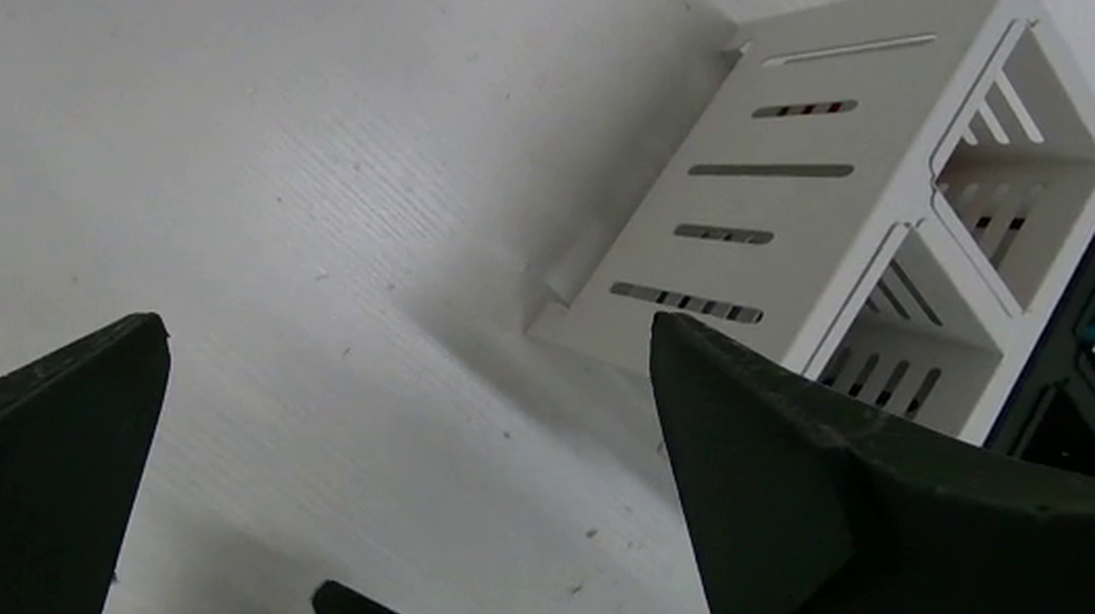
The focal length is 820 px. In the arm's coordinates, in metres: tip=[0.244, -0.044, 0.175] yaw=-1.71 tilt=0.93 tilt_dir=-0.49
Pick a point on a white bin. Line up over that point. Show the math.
White bin: at (871, 211)
Spot straight below the gripper: (226, 271)
Offset right in the picture ≈ 0.177 m
Offset up in the picture ≈ 0.022 m
Picture right, in the arm's axes = (cos(yaw), sin(yaw)) = (cos(-1.71), sin(-1.71)) = (-0.139, -0.990)
Picture up, in the arm's axes = (-sin(yaw), cos(yaw)) = (0.990, -0.139)
Move = offset right × picture right + offset up × picture up = 0.177 × (-0.139, -0.990) + 0.022 × (0.990, -0.139) = (-0.003, -0.178) m
New position = tip + move = (0.244, -0.044) + (-0.003, -0.178) = (0.241, -0.222) m
Distance to move = √((-0.003)² + (-0.178)²) = 0.178 m
Lined up already (within 0.02 m)? 0.178 ≥ 0.02, so no
